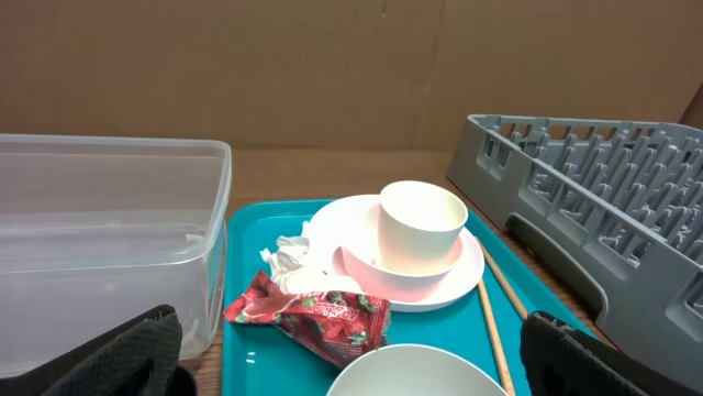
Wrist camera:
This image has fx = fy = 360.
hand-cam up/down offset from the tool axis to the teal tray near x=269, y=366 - Down 15.3 cm
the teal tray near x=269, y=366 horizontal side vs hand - Left
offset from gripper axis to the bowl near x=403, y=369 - Right 3.4 cm, then down 13.1 cm
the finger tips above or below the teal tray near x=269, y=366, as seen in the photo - Above
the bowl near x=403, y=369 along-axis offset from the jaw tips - 9.0 cm
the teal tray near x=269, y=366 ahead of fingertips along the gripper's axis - 10.9 cm
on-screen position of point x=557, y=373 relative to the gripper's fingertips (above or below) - Below
